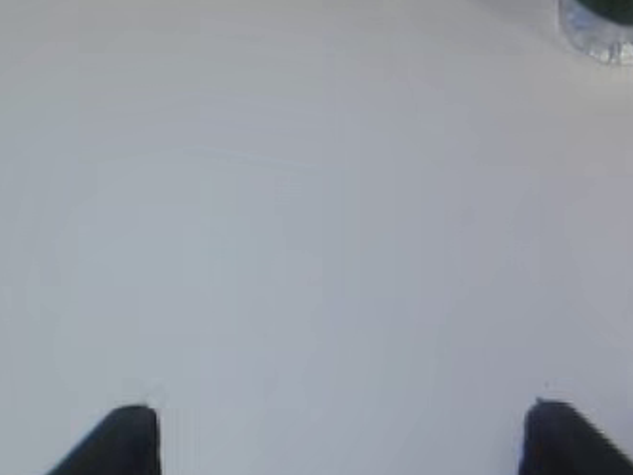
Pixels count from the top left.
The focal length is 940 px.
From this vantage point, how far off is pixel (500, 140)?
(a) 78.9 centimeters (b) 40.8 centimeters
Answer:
(b) 40.8 centimeters
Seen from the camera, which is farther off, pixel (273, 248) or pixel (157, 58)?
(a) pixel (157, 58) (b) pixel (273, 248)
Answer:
(a) pixel (157, 58)
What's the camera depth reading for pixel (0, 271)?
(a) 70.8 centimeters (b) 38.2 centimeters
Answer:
(b) 38.2 centimeters
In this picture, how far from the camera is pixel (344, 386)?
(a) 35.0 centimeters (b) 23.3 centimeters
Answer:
(a) 35.0 centimeters
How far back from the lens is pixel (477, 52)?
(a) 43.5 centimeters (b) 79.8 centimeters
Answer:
(a) 43.5 centimeters
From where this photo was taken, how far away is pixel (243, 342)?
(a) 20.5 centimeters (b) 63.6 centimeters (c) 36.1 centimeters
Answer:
(c) 36.1 centimeters
